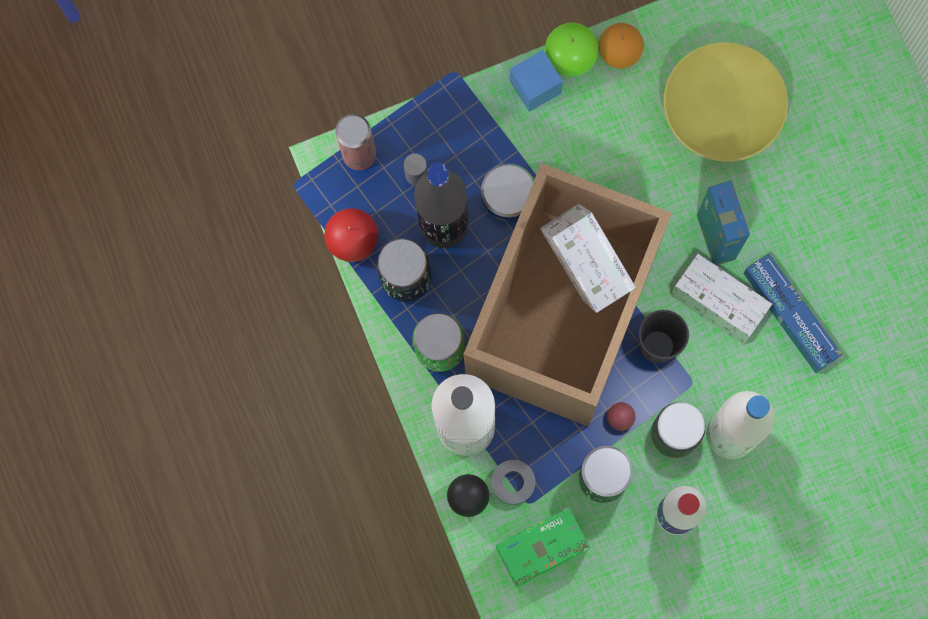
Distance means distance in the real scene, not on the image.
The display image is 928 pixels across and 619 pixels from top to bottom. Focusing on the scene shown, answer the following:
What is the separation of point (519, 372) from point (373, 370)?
1.16 meters

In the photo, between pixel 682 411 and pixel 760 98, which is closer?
pixel 682 411

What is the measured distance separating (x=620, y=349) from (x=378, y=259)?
39.7cm

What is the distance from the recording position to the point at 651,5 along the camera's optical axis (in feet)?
9.58

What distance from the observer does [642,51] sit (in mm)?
2865

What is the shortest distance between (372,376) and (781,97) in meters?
1.20

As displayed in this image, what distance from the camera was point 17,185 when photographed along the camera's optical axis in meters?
3.81

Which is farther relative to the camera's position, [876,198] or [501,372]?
[876,198]

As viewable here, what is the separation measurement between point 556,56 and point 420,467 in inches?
26.13

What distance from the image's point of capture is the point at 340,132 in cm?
274.8

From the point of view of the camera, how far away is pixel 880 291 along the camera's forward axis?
2.82 m

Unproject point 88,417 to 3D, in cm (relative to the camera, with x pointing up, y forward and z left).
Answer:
(-21.8, 371.2, 75.6)

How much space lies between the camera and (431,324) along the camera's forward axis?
2728 mm

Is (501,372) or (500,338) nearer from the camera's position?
(501,372)

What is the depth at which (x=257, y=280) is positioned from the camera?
12.337ft

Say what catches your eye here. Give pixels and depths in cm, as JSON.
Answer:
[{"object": "box", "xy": [721, 298], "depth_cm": 275.2}, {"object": "jar", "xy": [438, 342], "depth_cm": 272.3}]

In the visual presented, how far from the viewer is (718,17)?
2913 mm

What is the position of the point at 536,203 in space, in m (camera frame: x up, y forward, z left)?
(0.153, 2.650, -0.104)
